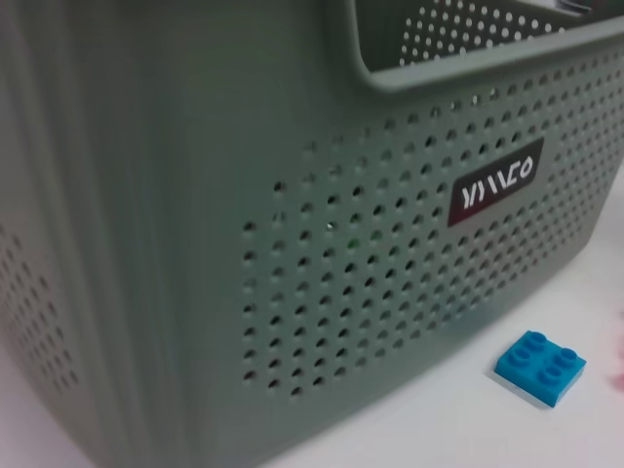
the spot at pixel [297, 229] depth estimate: 18.3 cm.
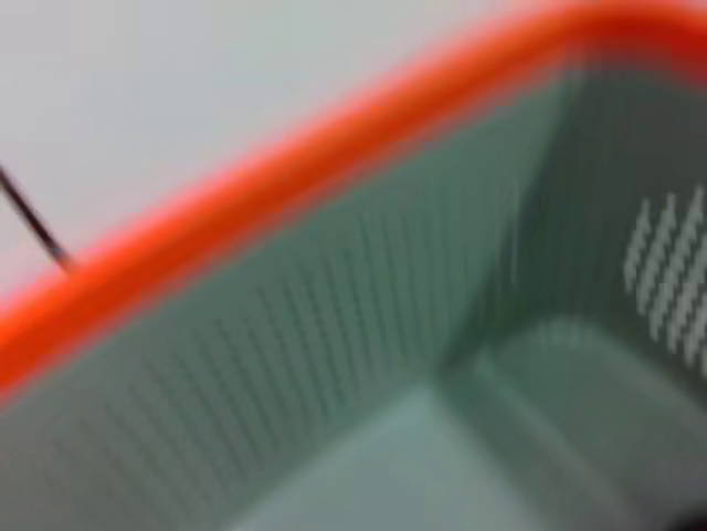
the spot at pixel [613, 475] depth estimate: 33.5 cm.
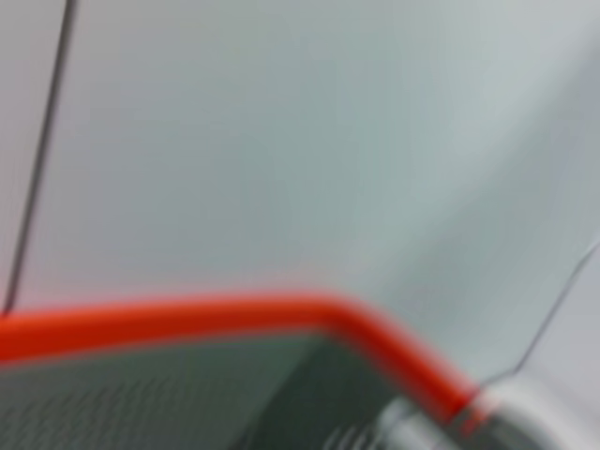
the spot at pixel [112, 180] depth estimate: 27.3 cm.
